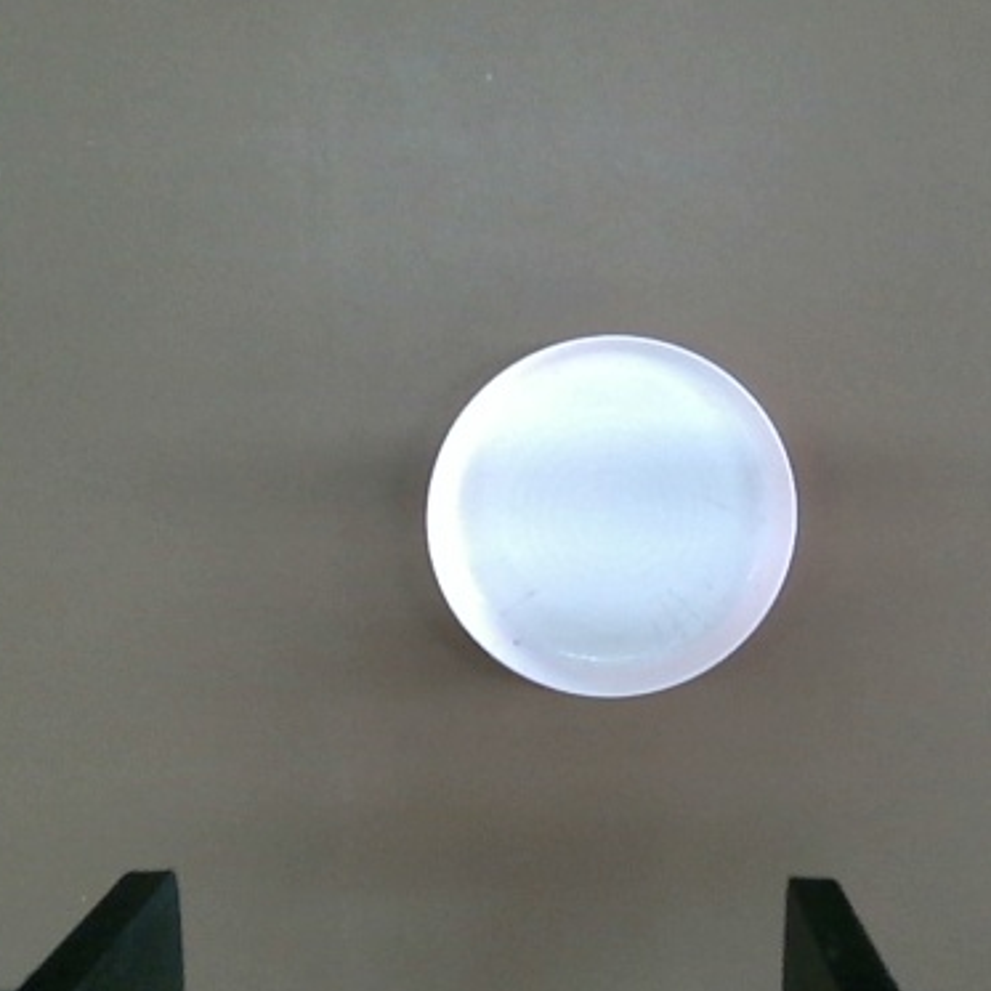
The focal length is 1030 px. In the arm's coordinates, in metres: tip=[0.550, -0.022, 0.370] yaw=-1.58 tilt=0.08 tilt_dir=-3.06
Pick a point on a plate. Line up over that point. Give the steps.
Plate: at (612, 508)
Going straight down, the gripper lands at: (526, 503)
Offset right in the picture ≈ 0.044 m
Offset up in the picture ≈ -0.004 m
Picture right, in the arm's axes = (cos(yaw), sin(yaw)) = (cos(-1.58), sin(-1.58)) = (-0.009, -1.000)
Picture up, in the arm's axes = (-sin(yaw), cos(yaw)) = (1.000, -0.009)
Move = offset right * picture right + offset up * picture up = 0.044 * (-0.009, -1.000) + (-0.004) * (1.000, -0.009) = (-0.004, -0.044) m
Target = tip + move = (0.550, -0.022) + (-0.004, -0.044) = (0.546, -0.066) m
Distance to move = sqrt((-0.004)^2 + (-0.044)^2) = 0.044 m
Lined up before the move (within 0.02 m)? 0.044 >= 0.02, so no
